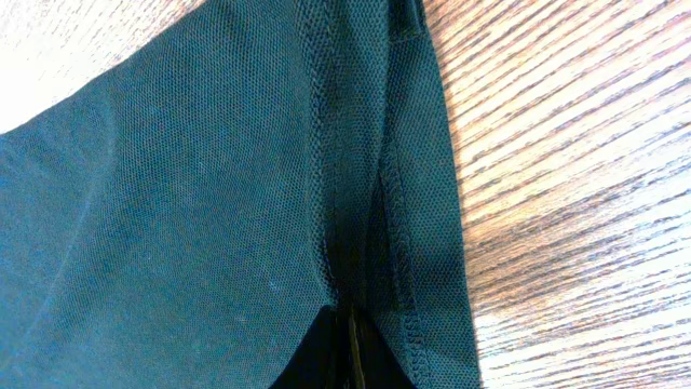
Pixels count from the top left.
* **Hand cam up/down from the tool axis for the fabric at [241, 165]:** up
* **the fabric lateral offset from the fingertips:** 3.2 cm to the left
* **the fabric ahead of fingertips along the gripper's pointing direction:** 3.4 cm
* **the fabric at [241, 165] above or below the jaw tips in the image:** above
